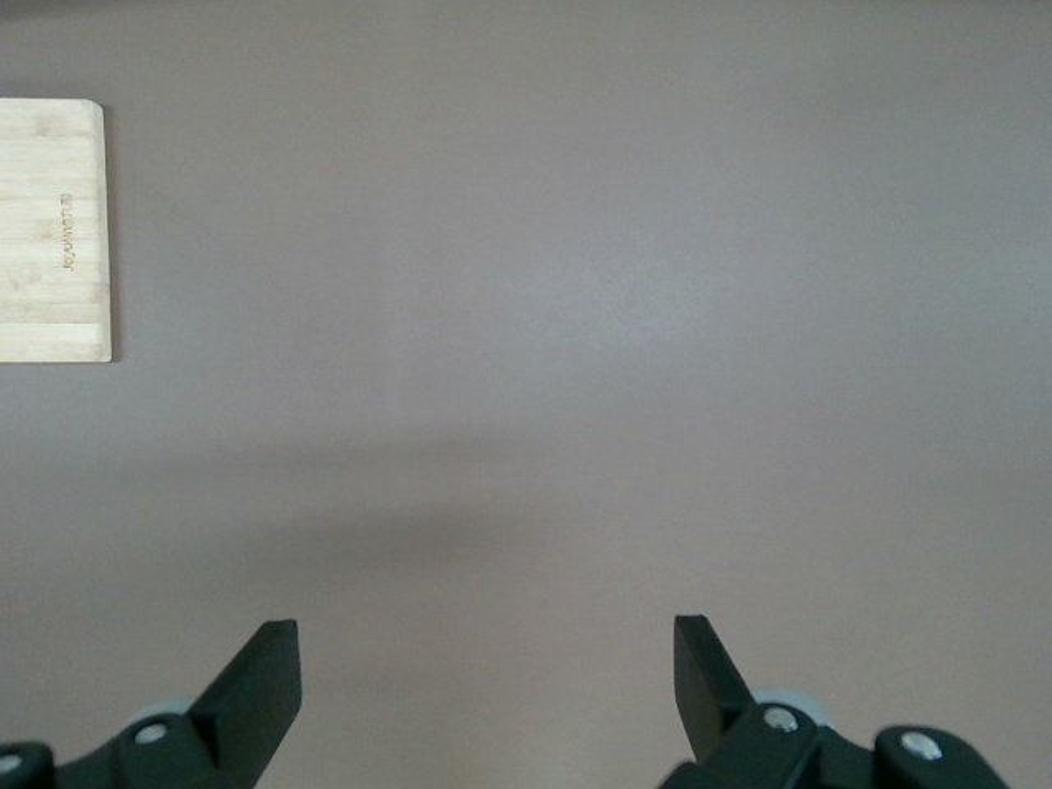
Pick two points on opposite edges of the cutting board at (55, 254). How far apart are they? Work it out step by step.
Actual span ≈ 23.9 cm
Edge pixels: (55, 101), (55, 360)
Span in pixels = 360 - 101 = 259 px
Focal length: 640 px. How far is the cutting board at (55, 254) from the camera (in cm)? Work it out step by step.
Depth = focal length · actual span / span in pixels = 640 · 23.9 / 259 = 59.1 cm
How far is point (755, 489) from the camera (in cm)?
62.1
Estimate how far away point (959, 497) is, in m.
0.624
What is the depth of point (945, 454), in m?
0.622
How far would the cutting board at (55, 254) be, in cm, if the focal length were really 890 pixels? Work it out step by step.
Depth = focal length · actual span / span in pixels = 890 · 23.9 / 259 = 82.1 cm
